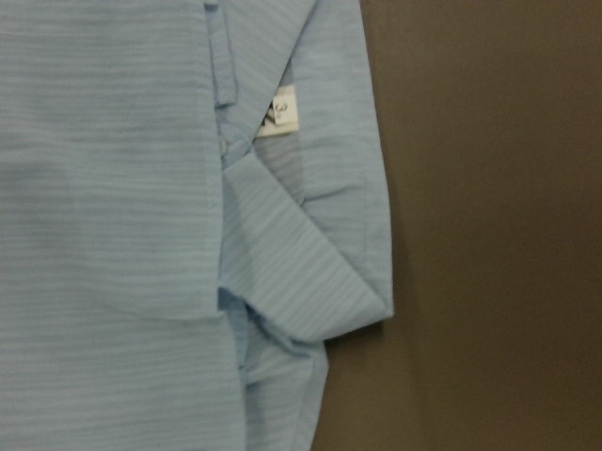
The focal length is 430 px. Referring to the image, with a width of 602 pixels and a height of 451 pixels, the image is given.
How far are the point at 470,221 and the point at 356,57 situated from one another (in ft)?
0.339

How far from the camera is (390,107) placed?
0.228 metres

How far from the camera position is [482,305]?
221mm

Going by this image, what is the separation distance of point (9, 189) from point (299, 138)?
14.9cm

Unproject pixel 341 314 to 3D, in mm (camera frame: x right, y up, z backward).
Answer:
(20, -45, -217)

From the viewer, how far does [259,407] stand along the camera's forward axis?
0.214 metres

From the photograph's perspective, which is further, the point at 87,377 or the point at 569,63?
the point at 569,63

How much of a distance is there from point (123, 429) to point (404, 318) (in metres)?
0.148

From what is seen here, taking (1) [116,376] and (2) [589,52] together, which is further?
(2) [589,52]

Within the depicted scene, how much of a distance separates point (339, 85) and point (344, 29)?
0.100 ft

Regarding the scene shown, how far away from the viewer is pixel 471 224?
22.4cm

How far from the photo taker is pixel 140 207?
0.219 m

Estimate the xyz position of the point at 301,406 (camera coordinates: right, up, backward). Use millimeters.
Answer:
(0, -90, -214)

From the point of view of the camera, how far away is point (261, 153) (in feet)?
0.734

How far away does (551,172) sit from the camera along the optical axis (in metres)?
0.228

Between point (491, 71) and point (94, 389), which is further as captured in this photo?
point (491, 71)

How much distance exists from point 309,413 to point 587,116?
0.212 m

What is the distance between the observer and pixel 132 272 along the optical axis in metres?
0.215

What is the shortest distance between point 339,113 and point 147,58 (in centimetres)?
10.3

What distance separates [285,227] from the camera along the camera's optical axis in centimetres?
22.1

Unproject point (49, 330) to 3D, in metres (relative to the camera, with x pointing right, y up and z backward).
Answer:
(-0.124, -0.052, -0.213)
